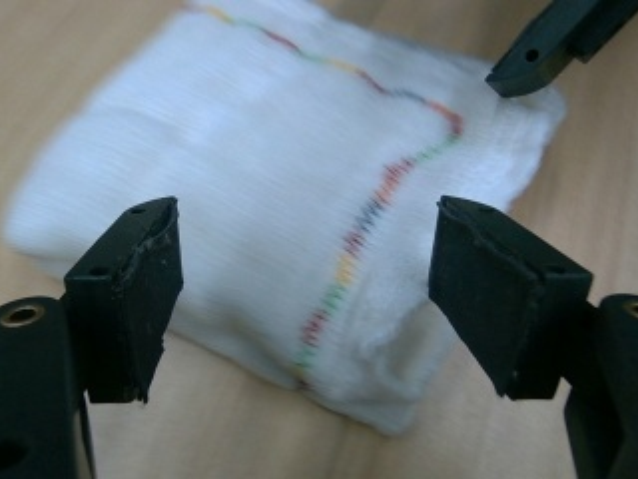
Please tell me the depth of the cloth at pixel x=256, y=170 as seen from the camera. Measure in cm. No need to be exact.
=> ~12 centimeters
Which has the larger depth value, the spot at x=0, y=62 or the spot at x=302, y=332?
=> The spot at x=0, y=62
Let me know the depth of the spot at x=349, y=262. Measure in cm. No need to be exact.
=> ~12 centimeters
